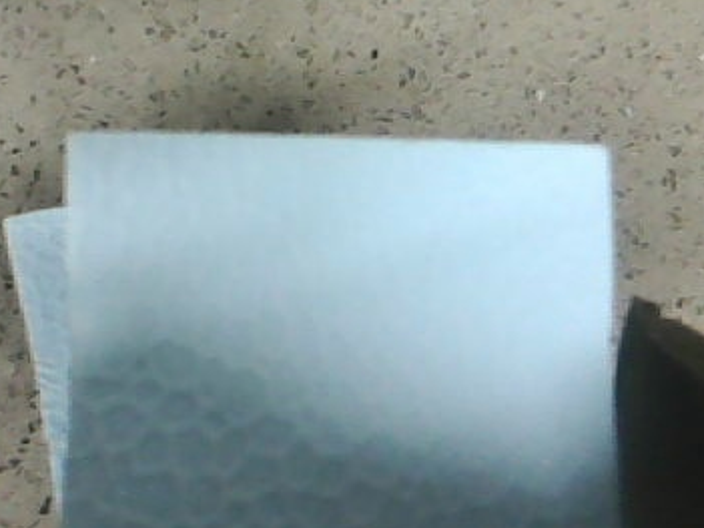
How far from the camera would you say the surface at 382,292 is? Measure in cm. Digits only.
10.0
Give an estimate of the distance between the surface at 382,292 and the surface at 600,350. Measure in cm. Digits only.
2.4
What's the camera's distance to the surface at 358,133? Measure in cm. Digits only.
22.9
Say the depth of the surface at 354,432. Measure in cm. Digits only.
9.9
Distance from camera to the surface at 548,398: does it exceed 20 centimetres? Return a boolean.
False
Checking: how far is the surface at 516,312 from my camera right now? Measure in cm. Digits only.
10.3
